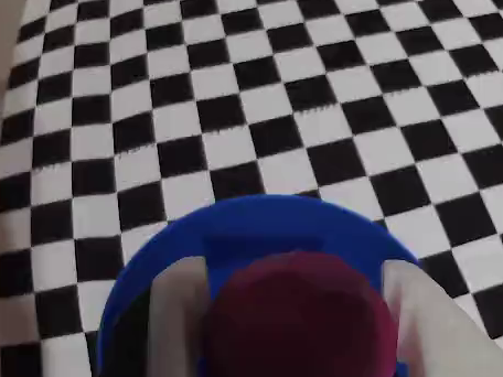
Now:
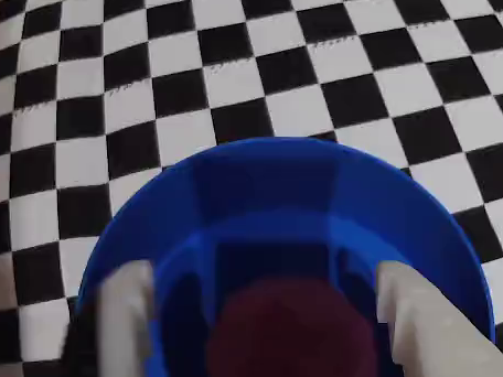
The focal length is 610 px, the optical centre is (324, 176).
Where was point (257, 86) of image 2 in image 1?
[250, 150]
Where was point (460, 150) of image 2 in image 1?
[429, 202]
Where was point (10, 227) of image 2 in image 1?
[32, 271]
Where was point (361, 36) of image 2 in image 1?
[342, 105]
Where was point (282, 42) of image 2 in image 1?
[272, 111]
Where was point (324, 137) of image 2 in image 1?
[309, 194]
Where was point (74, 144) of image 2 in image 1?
[88, 201]
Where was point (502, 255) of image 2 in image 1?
[467, 291]
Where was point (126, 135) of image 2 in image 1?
[135, 192]
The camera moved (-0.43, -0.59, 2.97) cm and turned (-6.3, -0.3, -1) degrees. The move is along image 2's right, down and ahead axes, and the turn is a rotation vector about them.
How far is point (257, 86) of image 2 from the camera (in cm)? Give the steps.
Same point in image 1: (250, 150)
Lens distortion: small
Corrected for the turn = (250, 150) rotated by (6.3, 0.3, 1) degrees = (254, 81)
Parallax in y = 81 − 86 = -5 px, too small to triangulate
Depth by eye ≈ 22.5 cm
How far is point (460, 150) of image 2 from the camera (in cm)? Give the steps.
Same point in image 1: (429, 202)
Lens distortion: small
Corrected for the turn = (429, 202) rotated by (6.3, 0.3, 1) degrees = (433, 137)
Parallax in x = 433 − 460 = -27 px
Pixels from centre = 433 − 324 = 109 px
Depth = (focal length × move right − pixels from centre × move ahead) / parallax = (610 × (-0.43) − 109 × 2.97) / (-27) = (-262.3 − 323.73) / (-27) = -586.03 / (-27) = 21.7 cm
